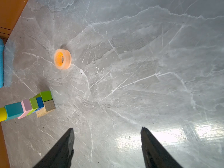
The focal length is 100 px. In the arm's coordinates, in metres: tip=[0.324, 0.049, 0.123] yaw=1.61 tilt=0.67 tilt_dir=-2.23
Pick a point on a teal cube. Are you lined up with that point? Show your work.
Teal cube: pixel (14, 110)
Spot straight below the gripper: (137, 101)
Offset right in the image ≈ -0.280 m
Offset up in the image ≈ -0.036 m
Image right, in the arm's axes = (cos(yaw), sin(yaw)) = (cos(1.61), sin(1.61)) = (-0.039, 0.999)
Image up, in the arm's axes = (-sin(yaw), cos(yaw)) = (-0.999, -0.039)
Move = offset right · image right + offset up · image up = -0.280 · (-0.039, 0.999) + (-0.036) · (-0.999, -0.039) = (0.047, -0.278) m
Target = tip + move = (0.324, 0.049) + (0.047, -0.278) = (0.371, -0.229) m
Distance to move = √(0.047² + (-0.278)²) = 0.282 m
Lined up (within 0.02 m)? 0.282 ≥ 0.02, so no
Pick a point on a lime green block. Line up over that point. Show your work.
Lime green block: pixel (45, 96)
Spot straight below the gripper: (137, 101)
Offset right in the image ≈ -0.275 m
Offset up in the image ≈ -0.018 m, after correcting for the viewing angle (in raw pixels, the point is above the landing spot)
Image right, in the arm's axes = (cos(yaw), sin(yaw)) = (cos(1.61), sin(1.61)) = (-0.039, 0.999)
Image up, in the arm's axes = (-sin(yaw), cos(yaw)) = (-0.999, -0.039)
Move = offset right · image right + offset up · image up = -0.275 · (-0.039, 0.999) + (-0.018) · (-0.999, -0.039) = (0.029, -0.274) m
Target = tip + move = (0.324, 0.049) + (0.029, -0.274) = (0.353, -0.225) m
Distance to move = √(0.029² + (-0.274)²) = 0.276 m
Already lined up (within 0.02 m)? 0.276 ≥ 0.02, so no
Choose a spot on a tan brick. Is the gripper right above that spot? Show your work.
Tan brick: pixel (46, 108)
Spot straight below the gripper: (137, 101)
Offset right in the image ≈ -0.258 m
Offset up in the image ≈ -0.050 m
Image right, in the arm's axes = (cos(yaw), sin(yaw)) = (cos(1.61), sin(1.61)) = (-0.039, 0.999)
Image up, in the arm's axes = (-sin(yaw), cos(yaw)) = (-0.999, -0.039)
Move = offset right · image right + offset up · image up = -0.258 · (-0.039, 0.999) + (-0.050) · (-0.999, -0.039) = (0.060, -0.256) m
Target = tip + move = (0.324, 0.049) + (0.060, -0.256) = (0.384, -0.207) m
Distance to move = √(0.060² + (-0.256)²) = 0.263 m
Lined up (within 0.02 m)? 0.263 ≥ 0.02, so no
